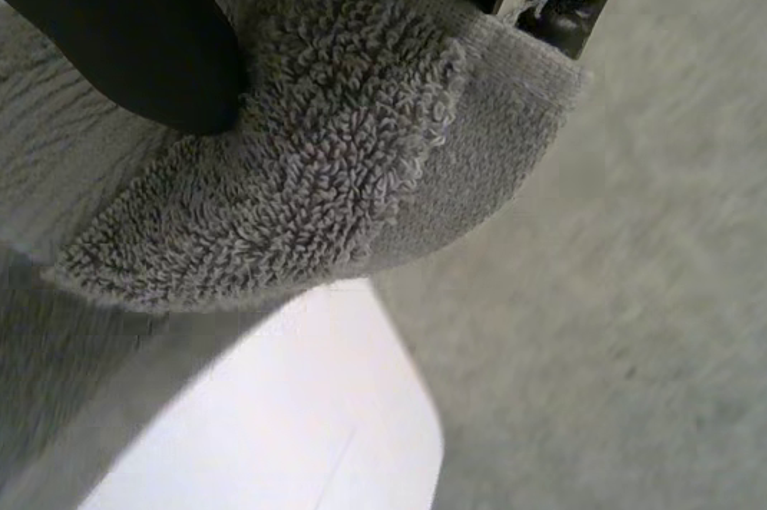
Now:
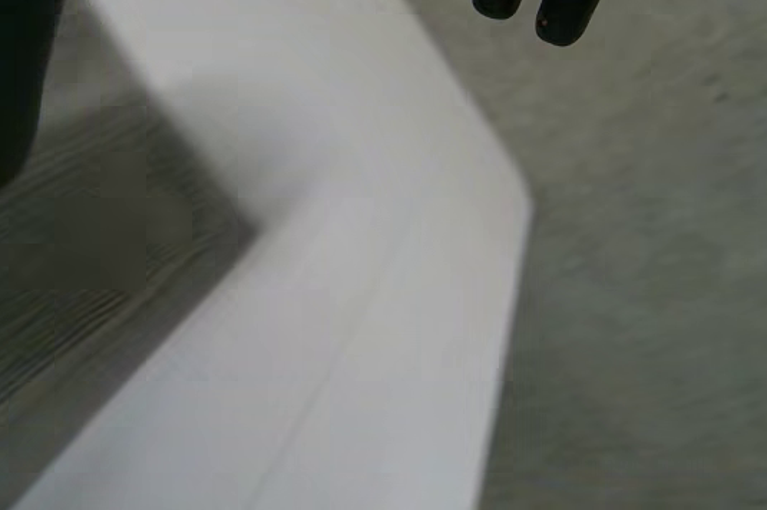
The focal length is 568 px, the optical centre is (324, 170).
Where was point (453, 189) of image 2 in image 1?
[360, 458]
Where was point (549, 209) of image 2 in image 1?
[463, 449]
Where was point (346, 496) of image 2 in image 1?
out of view
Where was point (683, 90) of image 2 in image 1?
[597, 358]
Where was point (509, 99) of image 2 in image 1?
[432, 334]
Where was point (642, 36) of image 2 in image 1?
[563, 300]
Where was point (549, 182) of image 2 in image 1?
[465, 422]
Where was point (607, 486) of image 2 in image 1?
out of view
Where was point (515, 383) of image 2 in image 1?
out of view
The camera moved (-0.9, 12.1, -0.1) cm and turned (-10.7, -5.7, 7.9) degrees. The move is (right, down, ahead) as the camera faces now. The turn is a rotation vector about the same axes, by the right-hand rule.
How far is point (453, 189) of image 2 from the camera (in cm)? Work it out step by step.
In image 1: (360, 458)
Lens distortion: small
With the camera's turn undone = (360, 458) rotated by (10.7, 5.7, -7.9) degrees = (443, 327)
Disparity in y = 327 - 189 = 138 px
Pixels from centre = 327 - 170 = 157 px
Depth = (focal length * move down - pixels from centre * move ahead) / disparity = (568 * 12.1 - 157 * (-0.1)) / 138 = (6872.8 - (-15.7)) / 138 = 6888.5 / 138 = 49.9 cm
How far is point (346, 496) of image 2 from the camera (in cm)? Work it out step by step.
In image 1: out of view, so can't triangulate
Depth by eye: about 25.3 cm
